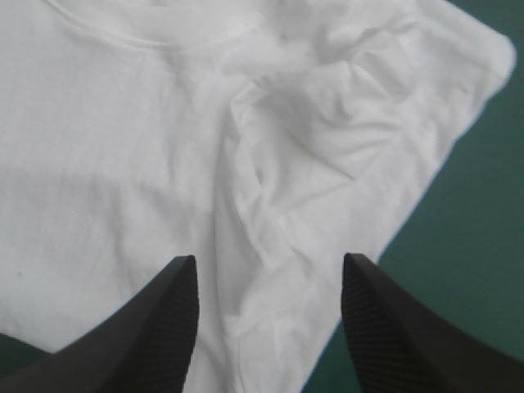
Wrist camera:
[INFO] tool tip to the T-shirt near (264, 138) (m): 0.13
